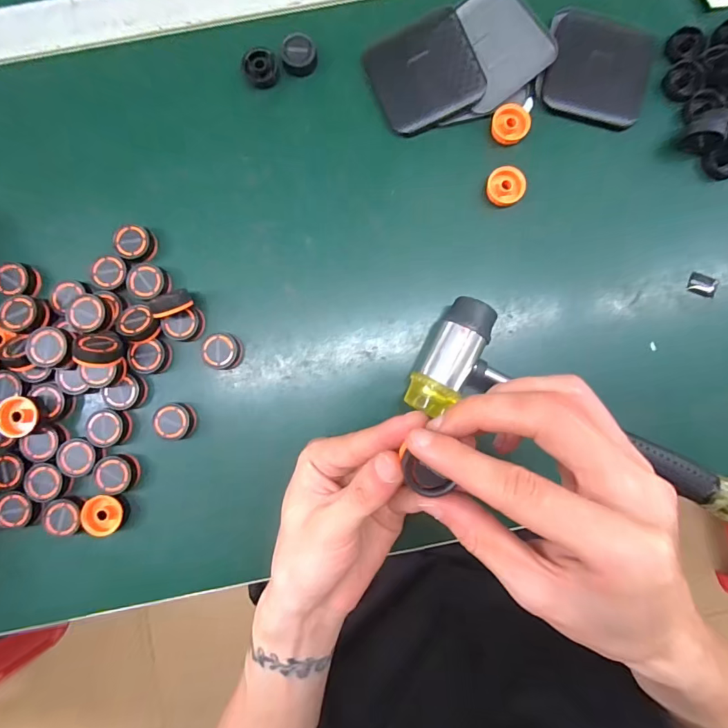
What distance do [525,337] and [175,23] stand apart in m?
0.338

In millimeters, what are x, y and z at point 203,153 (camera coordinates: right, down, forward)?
(-115, -151, 284)

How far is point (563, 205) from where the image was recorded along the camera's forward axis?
287 mm

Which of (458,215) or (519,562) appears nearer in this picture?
(519,562)

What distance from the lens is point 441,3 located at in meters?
0.275

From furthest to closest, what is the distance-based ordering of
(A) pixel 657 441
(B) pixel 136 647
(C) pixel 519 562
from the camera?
1. (B) pixel 136 647
2. (A) pixel 657 441
3. (C) pixel 519 562

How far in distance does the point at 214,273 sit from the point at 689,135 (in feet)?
1.124

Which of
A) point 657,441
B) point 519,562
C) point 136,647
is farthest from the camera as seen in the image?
point 136,647

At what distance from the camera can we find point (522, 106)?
0.281 meters

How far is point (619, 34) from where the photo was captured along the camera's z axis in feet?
0.906

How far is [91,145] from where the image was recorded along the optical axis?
28.6 cm

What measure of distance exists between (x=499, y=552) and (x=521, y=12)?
0.348 metres

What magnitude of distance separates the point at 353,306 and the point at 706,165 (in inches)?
10.74

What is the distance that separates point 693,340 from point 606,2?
24.9 centimetres

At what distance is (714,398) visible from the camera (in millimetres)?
282

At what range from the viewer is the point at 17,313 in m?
0.262

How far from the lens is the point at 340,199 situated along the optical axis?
28.5 centimetres

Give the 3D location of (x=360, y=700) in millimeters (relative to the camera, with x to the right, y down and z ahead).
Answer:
(-3, 255, 305)

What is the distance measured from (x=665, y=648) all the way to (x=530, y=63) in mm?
349

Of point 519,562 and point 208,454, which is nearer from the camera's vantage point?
point 519,562

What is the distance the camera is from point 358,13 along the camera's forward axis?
0.283 meters

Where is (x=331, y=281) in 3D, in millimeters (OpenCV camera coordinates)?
(-23, -59, 282)

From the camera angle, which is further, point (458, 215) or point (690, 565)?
point (690, 565)
